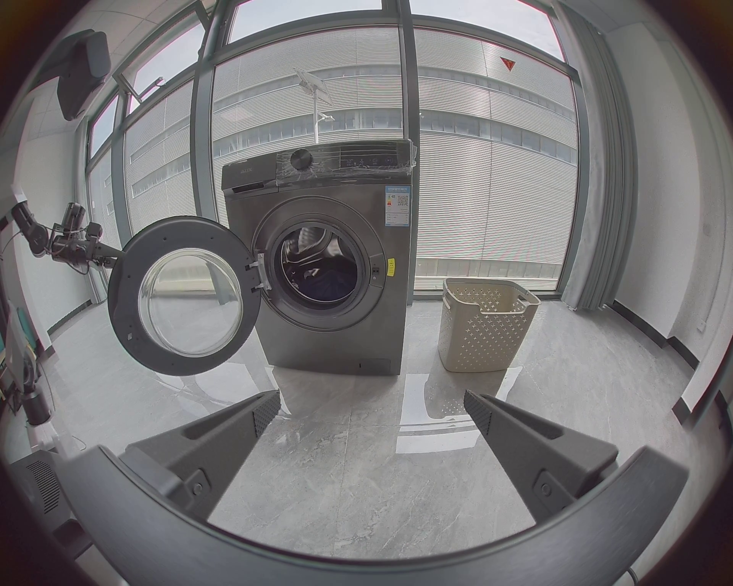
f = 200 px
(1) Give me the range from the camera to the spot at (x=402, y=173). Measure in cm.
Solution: 46.7 cm
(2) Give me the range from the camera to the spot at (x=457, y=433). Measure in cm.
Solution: 54.4 cm
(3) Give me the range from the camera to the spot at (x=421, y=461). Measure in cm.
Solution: 47.6 cm
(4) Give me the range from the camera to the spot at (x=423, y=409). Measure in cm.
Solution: 64.9 cm
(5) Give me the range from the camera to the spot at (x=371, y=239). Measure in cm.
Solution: 55.9 cm
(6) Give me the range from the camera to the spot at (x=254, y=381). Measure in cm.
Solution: 75.3 cm
